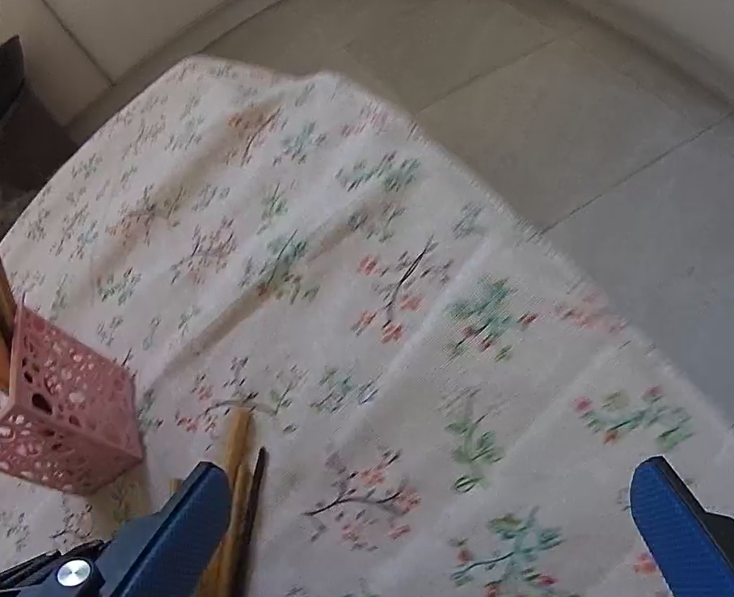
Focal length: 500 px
Okay, the spot at pixel [382, 70] versus the spot at pixel [118, 353]: which one's closer to the camera?
the spot at pixel [118, 353]
Determine the additional camera distance of the spot at pixel [497, 14] over the spot at pixel [57, 401].
21.7 inches
Give me the depth of the spot at pixel [704, 461].
6.5 inches
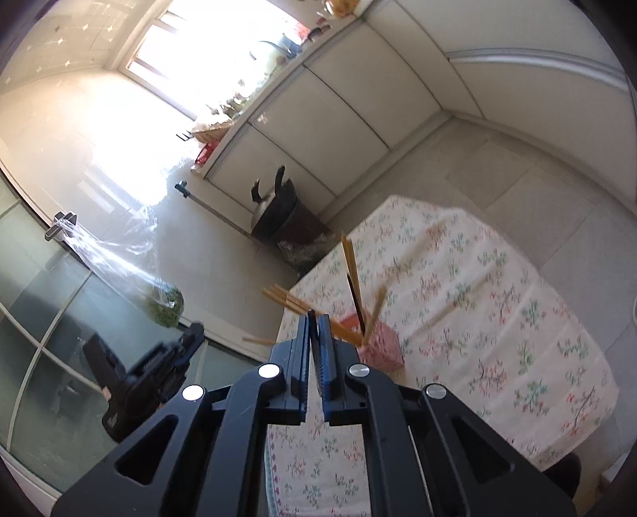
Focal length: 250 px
Okay, the spot at pixel [344, 329] versus the spot at pixel [367, 76]: which one's closer to the camera?
the spot at pixel [344, 329]
Determine the additional camera distance of the spot at pixel [456, 178] over the spot at pixel [360, 235].
7.7 inches
Give me the depth of the spot at pixel [180, 179].
42.2 inches
